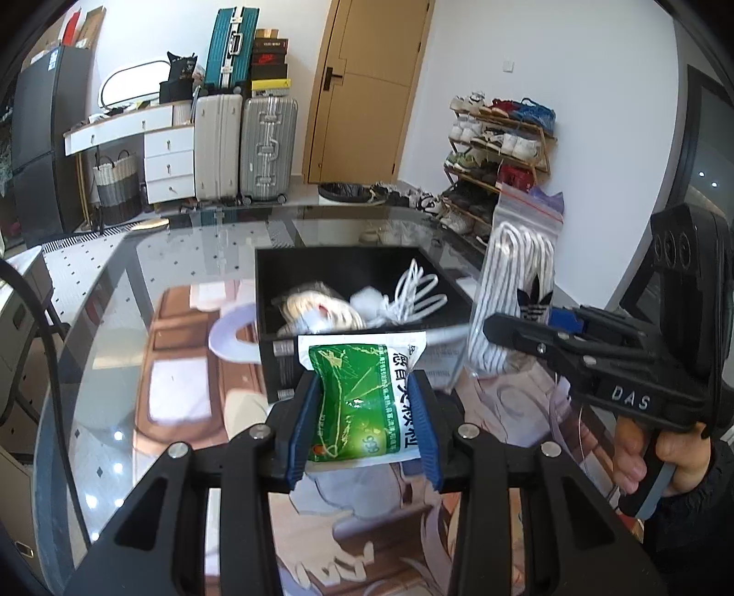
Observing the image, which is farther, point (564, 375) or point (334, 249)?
point (334, 249)

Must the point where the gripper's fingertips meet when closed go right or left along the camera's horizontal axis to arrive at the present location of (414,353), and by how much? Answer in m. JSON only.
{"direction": "right", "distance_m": 0.025}

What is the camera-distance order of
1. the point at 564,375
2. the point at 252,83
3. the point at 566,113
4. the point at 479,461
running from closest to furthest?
the point at 479,461
the point at 564,375
the point at 566,113
the point at 252,83

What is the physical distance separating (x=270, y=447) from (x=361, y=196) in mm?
1290

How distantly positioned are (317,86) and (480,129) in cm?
130.7

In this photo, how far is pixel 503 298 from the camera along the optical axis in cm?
14.8

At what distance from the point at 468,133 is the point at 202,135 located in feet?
5.266

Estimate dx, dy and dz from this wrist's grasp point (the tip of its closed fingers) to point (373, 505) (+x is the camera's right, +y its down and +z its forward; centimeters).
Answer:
(0.5, 9.8, 2.2)

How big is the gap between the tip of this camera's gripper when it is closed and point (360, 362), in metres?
0.008

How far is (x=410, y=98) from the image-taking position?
6.783 ft

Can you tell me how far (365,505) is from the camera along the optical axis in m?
0.151

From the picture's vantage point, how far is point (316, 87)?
1718mm

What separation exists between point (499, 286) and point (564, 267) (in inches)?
62.53

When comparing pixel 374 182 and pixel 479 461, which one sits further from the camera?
pixel 374 182

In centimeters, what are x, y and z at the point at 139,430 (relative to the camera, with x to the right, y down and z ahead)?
(-17.3, 9.6, 14.8)

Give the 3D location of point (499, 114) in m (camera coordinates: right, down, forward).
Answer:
(0.745, -1.060, 1.177)

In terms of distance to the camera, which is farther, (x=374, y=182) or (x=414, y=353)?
(x=374, y=182)

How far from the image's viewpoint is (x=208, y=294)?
0.289m

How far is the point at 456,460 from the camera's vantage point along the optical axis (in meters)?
0.069

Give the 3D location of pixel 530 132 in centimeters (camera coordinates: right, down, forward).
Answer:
(88.4, -92.7, 111.5)

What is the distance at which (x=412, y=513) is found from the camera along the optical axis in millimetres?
150

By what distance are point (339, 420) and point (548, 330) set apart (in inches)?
4.60

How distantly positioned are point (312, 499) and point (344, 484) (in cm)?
2.5

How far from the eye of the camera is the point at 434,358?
21.4cm

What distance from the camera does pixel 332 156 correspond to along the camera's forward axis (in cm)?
219.1

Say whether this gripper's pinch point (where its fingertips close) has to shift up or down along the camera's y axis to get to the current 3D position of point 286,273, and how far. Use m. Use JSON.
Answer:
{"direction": "up", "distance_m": 0.065}

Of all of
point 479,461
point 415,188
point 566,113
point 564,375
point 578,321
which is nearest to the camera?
point 479,461
